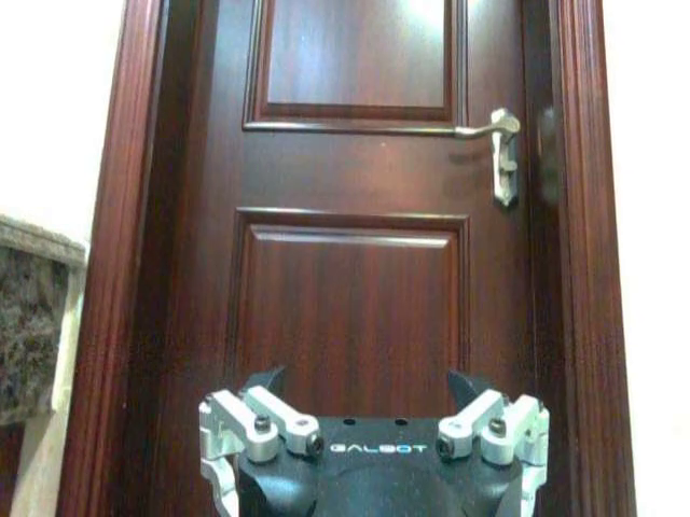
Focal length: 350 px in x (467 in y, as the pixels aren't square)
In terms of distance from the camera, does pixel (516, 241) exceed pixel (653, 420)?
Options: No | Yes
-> Yes
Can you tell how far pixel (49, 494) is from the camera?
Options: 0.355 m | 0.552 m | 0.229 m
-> 0.552 m
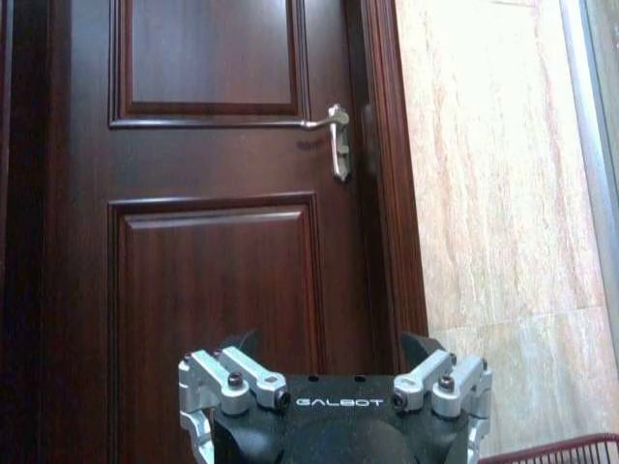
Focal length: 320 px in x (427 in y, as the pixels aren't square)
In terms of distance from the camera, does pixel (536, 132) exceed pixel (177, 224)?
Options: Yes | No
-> Yes
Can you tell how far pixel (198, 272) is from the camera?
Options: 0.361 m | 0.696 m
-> 0.696 m
